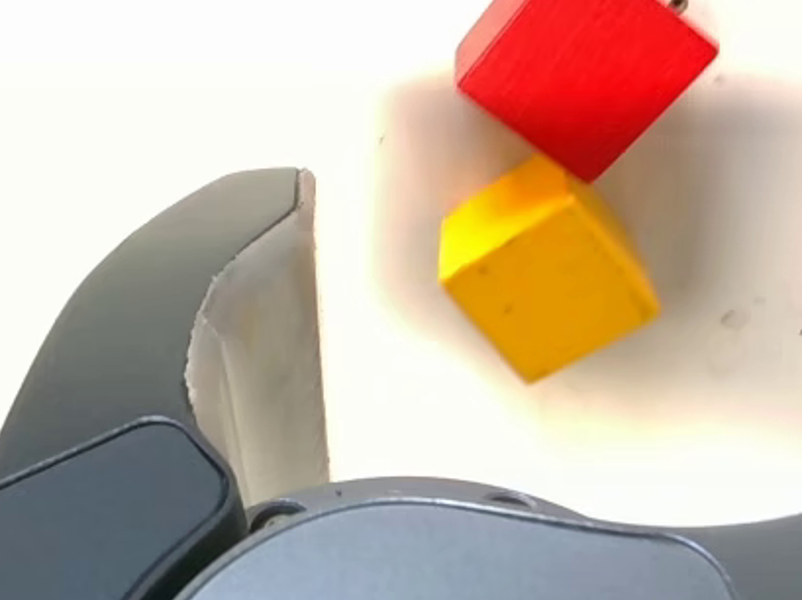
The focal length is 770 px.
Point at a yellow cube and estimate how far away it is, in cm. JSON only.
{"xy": [540, 265], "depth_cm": 19.0}
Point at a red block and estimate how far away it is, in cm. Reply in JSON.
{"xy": [579, 55], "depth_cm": 16.6}
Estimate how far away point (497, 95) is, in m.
0.174
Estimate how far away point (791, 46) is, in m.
0.192
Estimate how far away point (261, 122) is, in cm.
22.8
